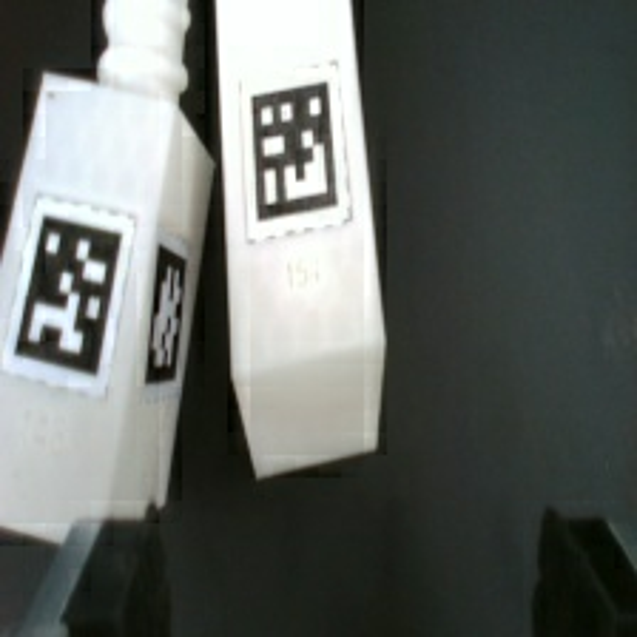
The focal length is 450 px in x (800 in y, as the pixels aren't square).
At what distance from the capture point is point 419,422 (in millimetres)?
134

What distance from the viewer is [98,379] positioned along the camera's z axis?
103 mm

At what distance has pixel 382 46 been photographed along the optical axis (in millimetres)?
158

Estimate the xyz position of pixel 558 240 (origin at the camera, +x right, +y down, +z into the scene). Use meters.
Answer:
(0.075, -0.013, 0.144)

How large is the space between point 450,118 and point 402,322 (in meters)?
0.04

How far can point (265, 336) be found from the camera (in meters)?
0.10

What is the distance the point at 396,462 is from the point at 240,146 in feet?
0.22

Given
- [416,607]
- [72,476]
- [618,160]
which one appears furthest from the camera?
[618,160]

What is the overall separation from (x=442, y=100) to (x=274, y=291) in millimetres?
82

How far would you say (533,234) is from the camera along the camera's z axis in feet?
0.47

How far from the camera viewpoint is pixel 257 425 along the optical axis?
0.11 m

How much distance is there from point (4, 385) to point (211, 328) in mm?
54

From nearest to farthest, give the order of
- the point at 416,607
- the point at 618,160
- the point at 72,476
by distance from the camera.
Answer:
the point at 72,476
the point at 416,607
the point at 618,160

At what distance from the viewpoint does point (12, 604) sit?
12.5 centimetres

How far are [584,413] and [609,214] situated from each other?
3.9 centimetres

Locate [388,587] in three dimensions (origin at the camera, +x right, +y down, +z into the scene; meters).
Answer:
(0.018, 0.043, 0.125)

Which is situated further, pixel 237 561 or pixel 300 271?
pixel 237 561

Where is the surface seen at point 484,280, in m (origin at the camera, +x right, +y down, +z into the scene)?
(0.051, -0.006, 0.142)

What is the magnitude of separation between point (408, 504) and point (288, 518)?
0.03m

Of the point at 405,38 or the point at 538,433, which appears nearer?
the point at 538,433

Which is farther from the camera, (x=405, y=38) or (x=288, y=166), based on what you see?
(x=405, y=38)

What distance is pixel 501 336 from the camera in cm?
13.8

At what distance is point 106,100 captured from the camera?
0.379ft
